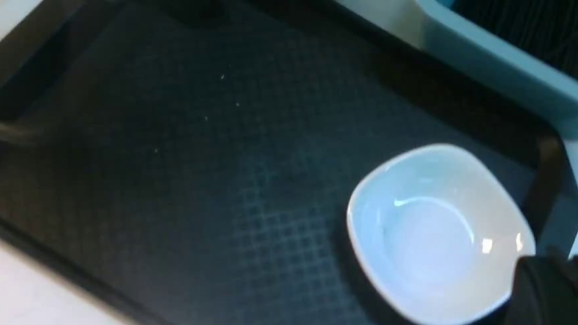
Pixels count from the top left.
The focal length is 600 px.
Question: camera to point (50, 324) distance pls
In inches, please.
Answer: 16.3 inches.

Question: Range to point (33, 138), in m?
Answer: 0.454 metres.

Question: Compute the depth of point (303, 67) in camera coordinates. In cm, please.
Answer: 49.7 centimetres.

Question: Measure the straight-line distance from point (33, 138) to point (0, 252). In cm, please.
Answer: 8.3 centimetres.

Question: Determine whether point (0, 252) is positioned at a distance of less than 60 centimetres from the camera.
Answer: Yes.

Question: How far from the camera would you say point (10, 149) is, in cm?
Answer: 45.0 centimetres.

